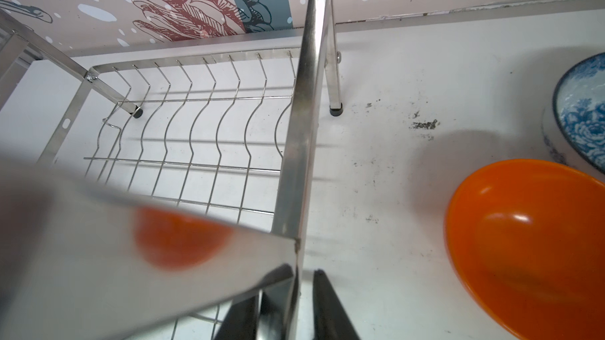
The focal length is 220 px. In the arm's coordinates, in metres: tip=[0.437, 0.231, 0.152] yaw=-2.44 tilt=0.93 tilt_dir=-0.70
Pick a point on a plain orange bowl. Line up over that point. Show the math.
Plain orange bowl: pixel (528, 250)
Spot straight below the gripper: (284, 281)
Gap right in the image ≈ 0.167 m
Gap up in the image ≈ 0.015 m
Image right, in the arm's axes = (cos(yaw), sin(yaw)) = (cos(-2.44), sin(-2.44)) = (-0.764, -0.645)
Image up, in the arm's axes = (-sin(yaw), cos(yaw)) = (0.645, -0.764)
Move = gap right × image right + gap up × image up = 0.167 × (-0.764, -0.645) + 0.015 × (0.645, -0.764) = (-0.118, -0.119) m
Goal = tip + move = (0.437, 0.231) + (-0.118, -0.119) = (0.319, 0.112) m
Distance to move = √((-0.118)² + (-0.119)²) = 0.168 m
Lined up before the move (within 0.02 m)? 0.168 ≥ 0.02, so no
